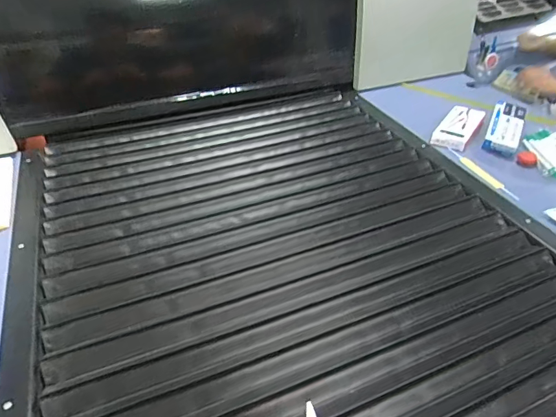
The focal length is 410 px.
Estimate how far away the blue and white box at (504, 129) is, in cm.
89.3
